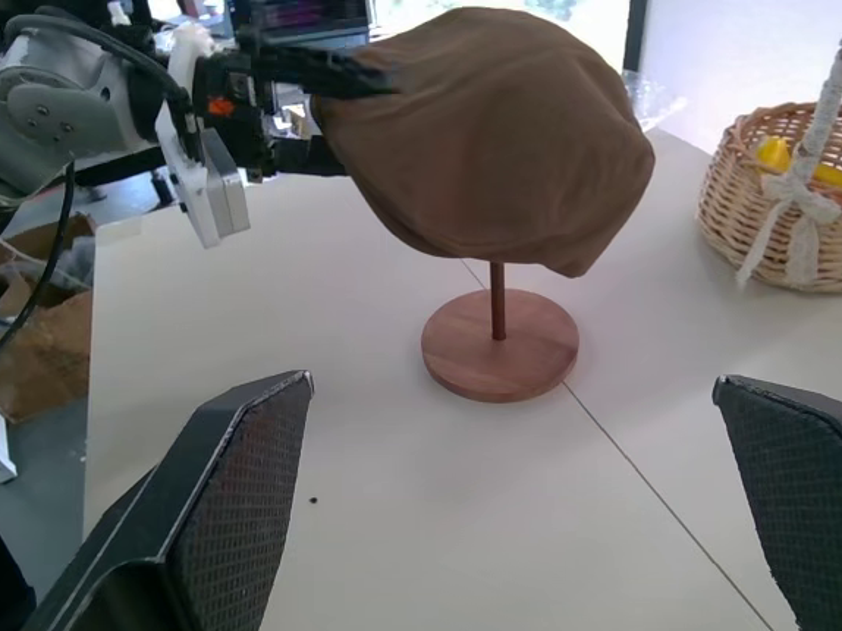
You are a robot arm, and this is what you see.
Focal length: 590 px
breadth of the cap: 194 mm
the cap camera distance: 329 mm
